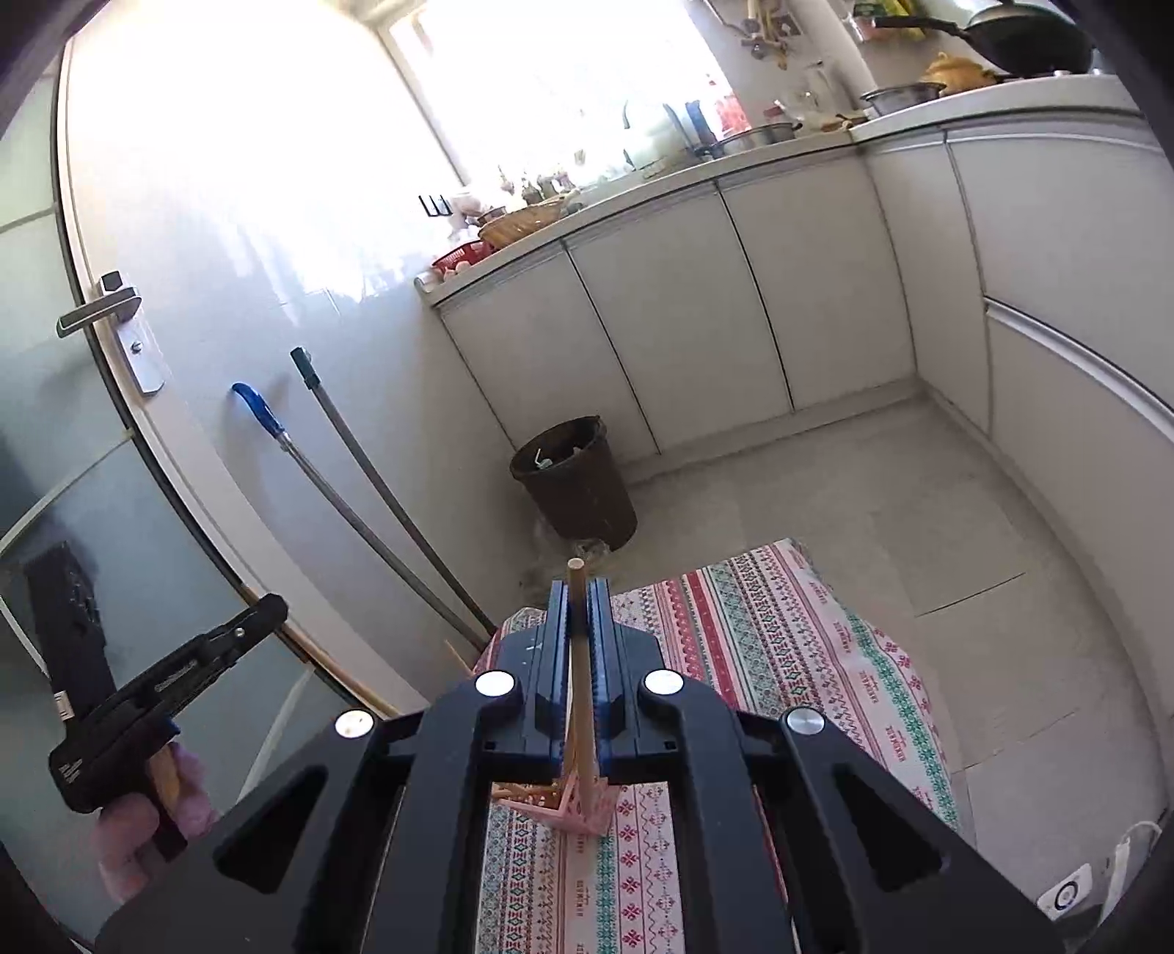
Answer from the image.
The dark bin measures 0.21 m across.
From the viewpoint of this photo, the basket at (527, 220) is 1.07 m away.
